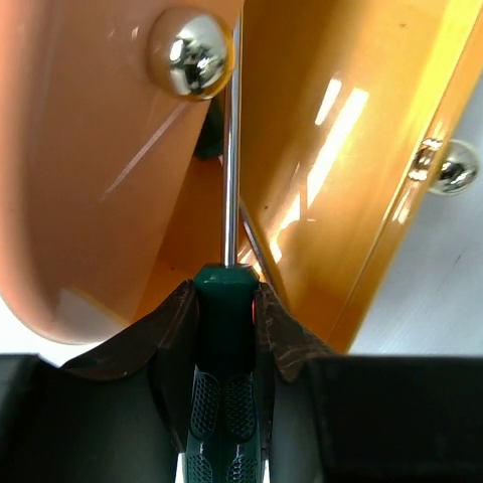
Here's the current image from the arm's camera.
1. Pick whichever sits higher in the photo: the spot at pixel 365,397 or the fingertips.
The fingertips.
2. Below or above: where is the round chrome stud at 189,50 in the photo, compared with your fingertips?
Above.
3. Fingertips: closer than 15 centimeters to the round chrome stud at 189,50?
Yes.
